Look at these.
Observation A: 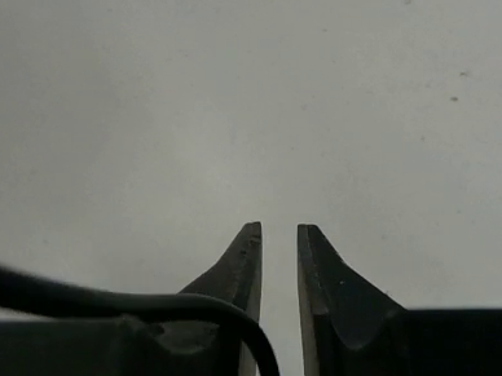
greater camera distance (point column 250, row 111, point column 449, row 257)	Point column 250, row 111.
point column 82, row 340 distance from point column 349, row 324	51 millimetres.
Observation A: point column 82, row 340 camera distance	35 millimetres.
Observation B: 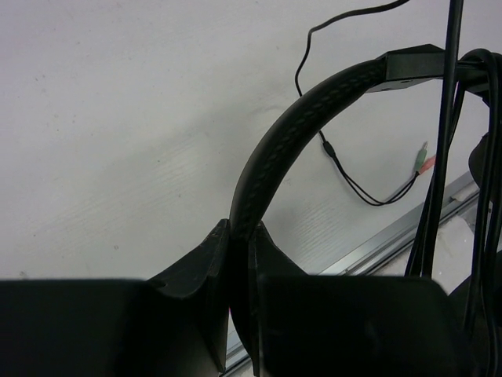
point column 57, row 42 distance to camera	335 millimetres.
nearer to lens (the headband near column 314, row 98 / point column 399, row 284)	Point column 399, row 284.
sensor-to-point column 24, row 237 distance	311 millimetres.
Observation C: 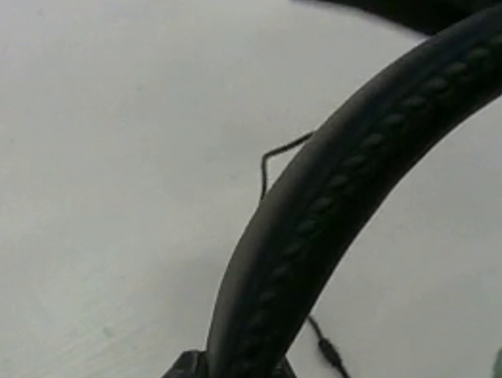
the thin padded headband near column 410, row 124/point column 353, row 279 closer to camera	The thin padded headband near column 410, row 124.
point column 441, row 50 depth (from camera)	116 millimetres.
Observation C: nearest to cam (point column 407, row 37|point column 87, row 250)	Point column 87, row 250.
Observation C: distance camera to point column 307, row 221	112 millimetres.
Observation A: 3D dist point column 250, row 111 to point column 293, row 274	141 millimetres.
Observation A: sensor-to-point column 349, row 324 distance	77 millimetres.
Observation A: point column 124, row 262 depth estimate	391 millimetres.
